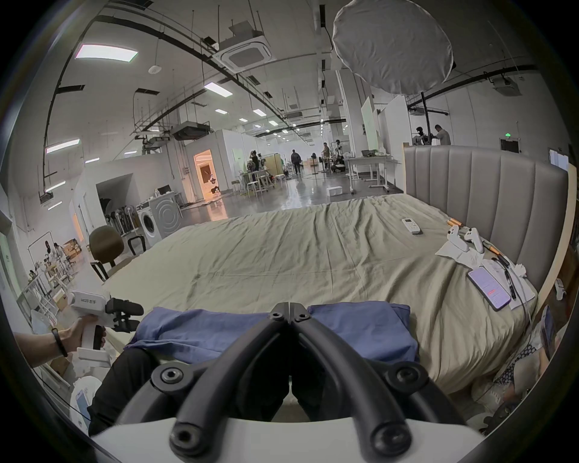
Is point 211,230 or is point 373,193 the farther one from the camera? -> Point 373,193
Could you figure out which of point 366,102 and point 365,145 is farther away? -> Point 365,145
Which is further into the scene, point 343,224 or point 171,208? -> Point 171,208
